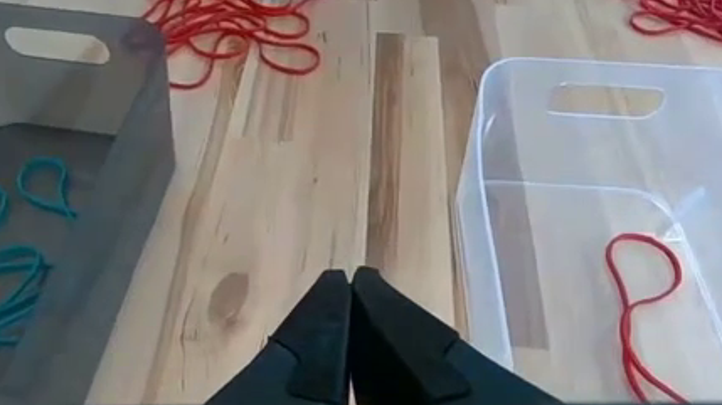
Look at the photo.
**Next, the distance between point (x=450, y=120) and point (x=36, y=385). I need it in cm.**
26.5

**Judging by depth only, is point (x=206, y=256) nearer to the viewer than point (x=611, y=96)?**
yes

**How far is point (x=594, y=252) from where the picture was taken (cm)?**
30.0

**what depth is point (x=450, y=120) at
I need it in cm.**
34.8

